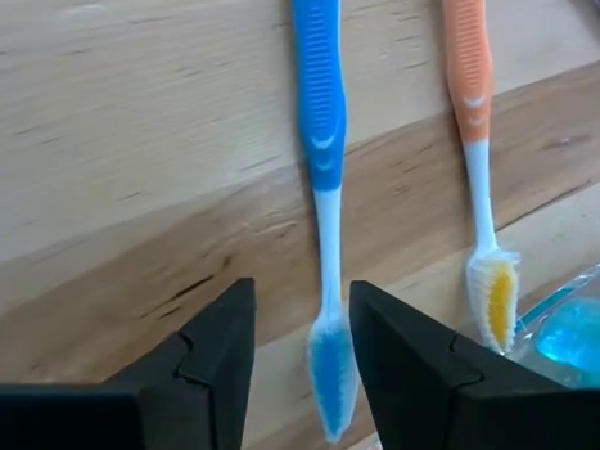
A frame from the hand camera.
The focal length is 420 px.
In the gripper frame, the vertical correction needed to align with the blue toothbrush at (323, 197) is 1.0 inches up.
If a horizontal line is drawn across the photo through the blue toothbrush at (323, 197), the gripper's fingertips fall below it.
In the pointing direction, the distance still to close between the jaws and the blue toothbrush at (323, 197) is 0.4 inches.
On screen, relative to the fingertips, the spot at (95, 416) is lower.
